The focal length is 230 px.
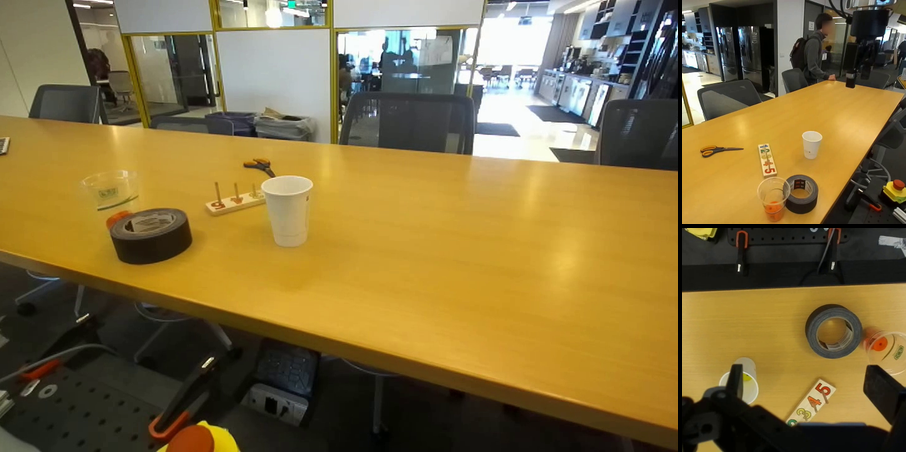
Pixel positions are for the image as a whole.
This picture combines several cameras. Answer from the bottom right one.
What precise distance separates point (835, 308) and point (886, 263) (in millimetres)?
1126

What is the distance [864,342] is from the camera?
23.13 inches

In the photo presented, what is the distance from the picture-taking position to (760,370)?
60.4cm

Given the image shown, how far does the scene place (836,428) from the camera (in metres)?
0.097

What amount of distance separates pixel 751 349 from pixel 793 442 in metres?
0.518

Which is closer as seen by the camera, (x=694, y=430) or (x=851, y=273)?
(x=694, y=430)

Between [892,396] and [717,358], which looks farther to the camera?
[717,358]

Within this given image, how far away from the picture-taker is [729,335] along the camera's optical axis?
1.857 feet

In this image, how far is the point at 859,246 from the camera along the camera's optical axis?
0.601 m

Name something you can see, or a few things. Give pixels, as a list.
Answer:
- yellow token (747, 377)

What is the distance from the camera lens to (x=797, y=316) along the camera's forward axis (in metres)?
0.562

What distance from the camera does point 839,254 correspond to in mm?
602

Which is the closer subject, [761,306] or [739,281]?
[761,306]

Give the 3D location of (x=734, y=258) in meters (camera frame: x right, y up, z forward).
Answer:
(-0.160, 0.219, 0.594)

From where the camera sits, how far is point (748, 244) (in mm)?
577

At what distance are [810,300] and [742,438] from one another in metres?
0.482

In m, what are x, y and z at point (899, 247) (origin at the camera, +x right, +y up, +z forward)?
(0.257, 0.230, 0.610)

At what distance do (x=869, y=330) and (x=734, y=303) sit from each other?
33.3cm
